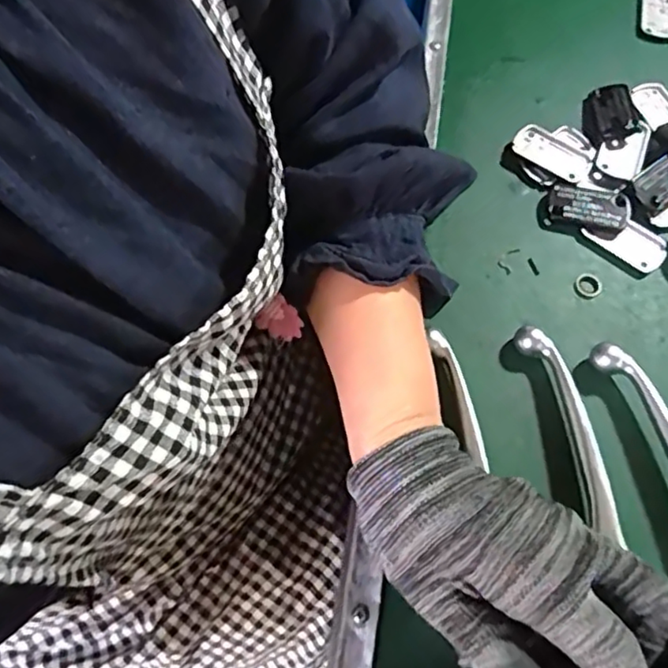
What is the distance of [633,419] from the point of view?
1.142 ft

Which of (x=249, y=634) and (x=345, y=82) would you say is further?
(x=249, y=634)

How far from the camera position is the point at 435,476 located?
0.274 m

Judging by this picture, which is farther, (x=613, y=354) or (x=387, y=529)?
(x=613, y=354)

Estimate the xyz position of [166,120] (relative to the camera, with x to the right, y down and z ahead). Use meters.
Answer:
(-0.059, -0.076, 0.221)

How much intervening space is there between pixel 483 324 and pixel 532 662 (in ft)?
0.626

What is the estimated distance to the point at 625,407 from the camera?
1.154 feet

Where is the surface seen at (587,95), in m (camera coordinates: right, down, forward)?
(0.184, -0.173, 0.440)

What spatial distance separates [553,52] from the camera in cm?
46.5

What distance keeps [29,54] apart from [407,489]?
0.206 m

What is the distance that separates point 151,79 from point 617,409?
0.963 feet

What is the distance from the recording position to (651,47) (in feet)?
1.523

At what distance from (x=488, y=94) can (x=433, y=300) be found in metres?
0.199

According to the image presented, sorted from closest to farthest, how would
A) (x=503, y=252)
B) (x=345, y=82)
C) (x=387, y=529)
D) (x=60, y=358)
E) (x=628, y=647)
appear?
1. (x=60, y=358)
2. (x=628, y=647)
3. (x=387, y=529)
4. (x=345, y=82)
5. (x=503, y=252)

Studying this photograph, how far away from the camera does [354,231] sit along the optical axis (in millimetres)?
307

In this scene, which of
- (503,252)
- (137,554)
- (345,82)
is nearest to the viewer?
(345,82)

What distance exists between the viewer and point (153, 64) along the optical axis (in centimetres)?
20.7

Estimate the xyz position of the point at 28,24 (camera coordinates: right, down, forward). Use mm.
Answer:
(-83, -84, 169)

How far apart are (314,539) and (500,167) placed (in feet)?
0.935

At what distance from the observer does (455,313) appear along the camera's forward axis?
0.382 meters

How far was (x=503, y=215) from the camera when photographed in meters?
0.410

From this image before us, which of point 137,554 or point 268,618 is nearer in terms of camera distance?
point 137,554

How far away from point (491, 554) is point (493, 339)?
0.520 ft
